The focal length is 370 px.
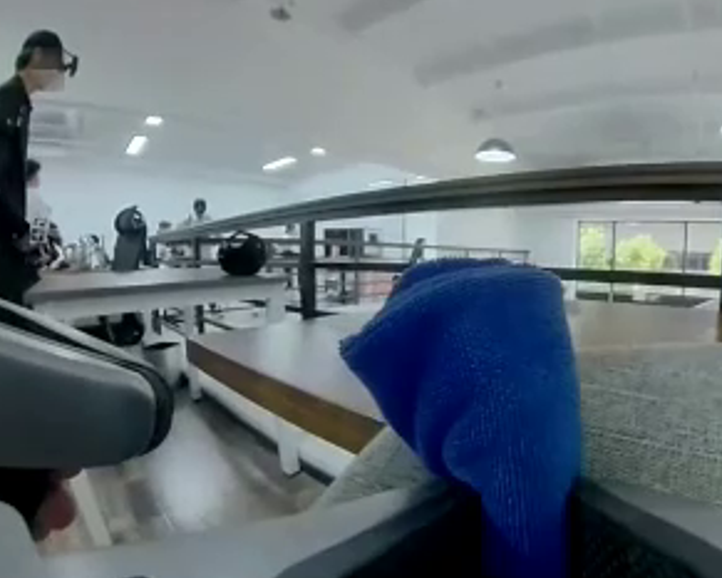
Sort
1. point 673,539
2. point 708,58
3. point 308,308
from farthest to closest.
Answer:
point 708,58
point 308,308
point 673,539

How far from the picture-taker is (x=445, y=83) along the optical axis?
514.5 cm

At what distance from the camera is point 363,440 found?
19.9 cm

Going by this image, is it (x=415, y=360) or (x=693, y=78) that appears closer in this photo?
(x=415, y=360)

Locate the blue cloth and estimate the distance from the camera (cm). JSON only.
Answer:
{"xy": [485, 457], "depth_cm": 8.1}

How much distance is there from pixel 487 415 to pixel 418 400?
0.022 meters

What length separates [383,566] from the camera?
0.074 m

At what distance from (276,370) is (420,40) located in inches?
204.81

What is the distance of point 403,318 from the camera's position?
101 millimetres

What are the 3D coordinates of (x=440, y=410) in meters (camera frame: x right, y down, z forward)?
(0.019, 0.031, 0.094)

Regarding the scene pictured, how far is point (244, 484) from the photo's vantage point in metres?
1.434

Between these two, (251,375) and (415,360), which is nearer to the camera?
(415,360)

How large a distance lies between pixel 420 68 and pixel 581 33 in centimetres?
228.8

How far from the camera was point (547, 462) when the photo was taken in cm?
7.6

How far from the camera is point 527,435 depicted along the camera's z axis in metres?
0.078

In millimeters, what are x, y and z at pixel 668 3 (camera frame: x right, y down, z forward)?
(2734, -3022, 2373)

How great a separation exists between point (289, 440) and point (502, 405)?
1515 mm

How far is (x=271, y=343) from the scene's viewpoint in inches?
15.41
